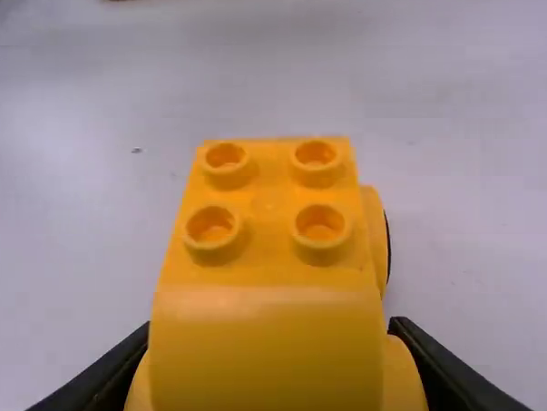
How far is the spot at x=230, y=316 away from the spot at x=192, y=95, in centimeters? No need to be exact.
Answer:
18 cm
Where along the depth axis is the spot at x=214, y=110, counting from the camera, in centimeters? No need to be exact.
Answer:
19 cm
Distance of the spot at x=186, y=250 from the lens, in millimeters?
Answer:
62 mm
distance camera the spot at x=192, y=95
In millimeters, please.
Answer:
207 mm
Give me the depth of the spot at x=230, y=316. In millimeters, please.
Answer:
55 mm
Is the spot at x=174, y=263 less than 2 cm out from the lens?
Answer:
no
